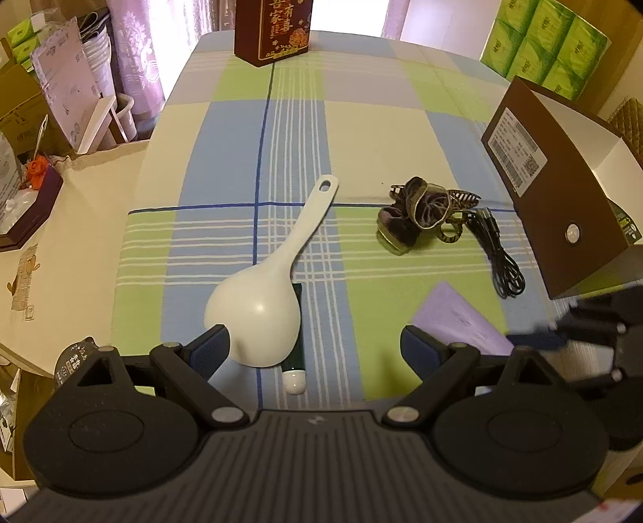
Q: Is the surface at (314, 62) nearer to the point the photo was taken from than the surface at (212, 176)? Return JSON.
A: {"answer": false}
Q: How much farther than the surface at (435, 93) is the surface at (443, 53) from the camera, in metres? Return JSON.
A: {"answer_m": 0.106}
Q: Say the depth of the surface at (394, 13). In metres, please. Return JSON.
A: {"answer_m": 1.012}
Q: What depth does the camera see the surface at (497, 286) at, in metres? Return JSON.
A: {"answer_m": 0.249}
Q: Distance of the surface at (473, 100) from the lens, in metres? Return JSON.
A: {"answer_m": 0.414}
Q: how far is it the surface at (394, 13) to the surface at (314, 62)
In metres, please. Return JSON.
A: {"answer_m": 1.087}
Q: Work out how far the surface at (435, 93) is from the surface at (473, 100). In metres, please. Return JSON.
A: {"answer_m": 0.082}
